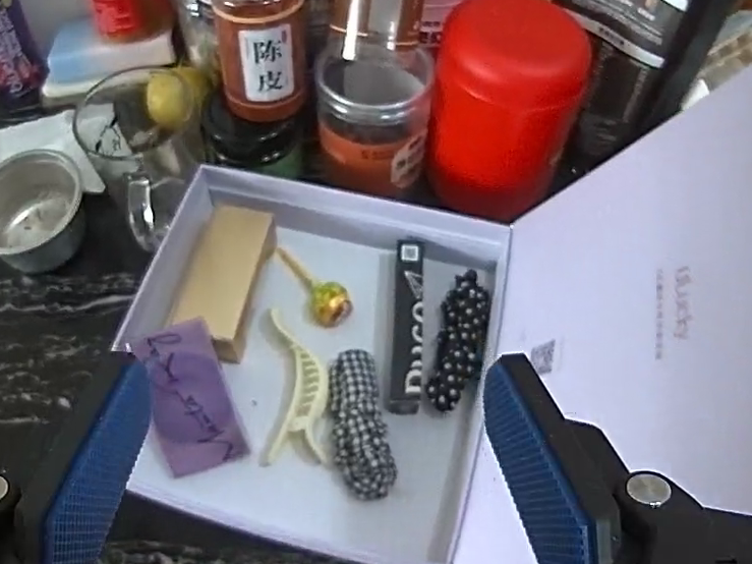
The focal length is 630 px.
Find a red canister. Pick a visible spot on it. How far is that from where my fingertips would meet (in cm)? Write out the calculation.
Where the fingertips would meet: pixel (324, 366), depth ≈ 12.9 cm
Red canister: pixel (505, 102), depth ≈ 37.3 cm
Ahead = object depth − fingertip depth = 37.3 − 12.9 = 24.4 cm
Right of the fingertips ≈ 11.4 cm
Down from the fingertips ≈ -9.3 cm
Distance = √(ahead² + right² + down²) = √(24.4² + 11.4² + (-9.3)²) = 28.5 cm
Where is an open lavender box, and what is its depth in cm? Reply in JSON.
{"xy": [332, 519], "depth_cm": 34.2}
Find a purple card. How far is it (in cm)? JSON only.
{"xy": [192, 407], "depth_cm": 35.5}
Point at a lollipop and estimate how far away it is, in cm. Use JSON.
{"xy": [332, 300], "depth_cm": 40.8}
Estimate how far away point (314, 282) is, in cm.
43.4
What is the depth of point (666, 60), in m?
0.381
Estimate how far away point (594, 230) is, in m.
0.313
